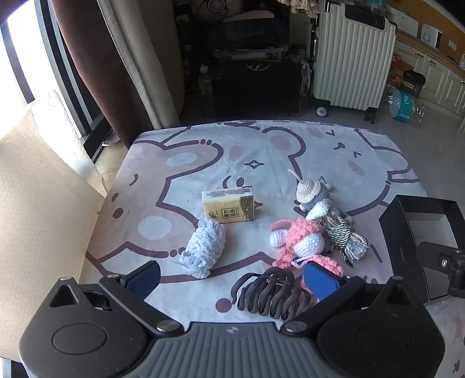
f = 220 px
will need to grip the yellow tissue pack located at (228, 205), how wide is it
(Unit: centimetres) Format: JSON Answer: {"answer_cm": 7.3}
Length of the straight line joining the striped tassel charm located at (348, 241) and the yellow tissue pack located at (228, 205) in centimetres? Format: JSON Answer: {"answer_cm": 17.7}
What's the depth of the cartoon-print cloth located at (204, 163) in this frame in centimetres? Format: JSON Answer: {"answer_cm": 42.9}
Distance between the cartoon-print cloth located at (204, 163) and the pink crochet doll located at (302, 244) please
(Unit: centimetres) Format: JSON Answer: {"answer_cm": 26.0}
